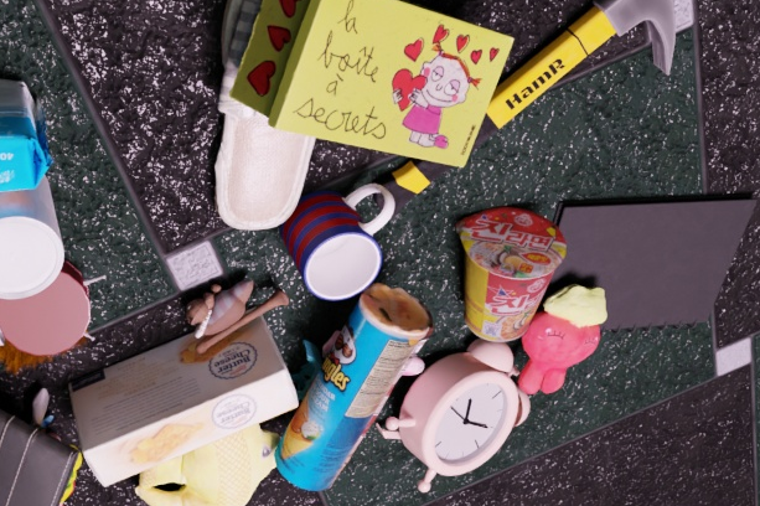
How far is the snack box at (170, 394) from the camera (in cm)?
110.7
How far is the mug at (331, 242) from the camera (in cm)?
105.6
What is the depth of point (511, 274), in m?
1.090
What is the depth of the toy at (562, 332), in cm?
120.9
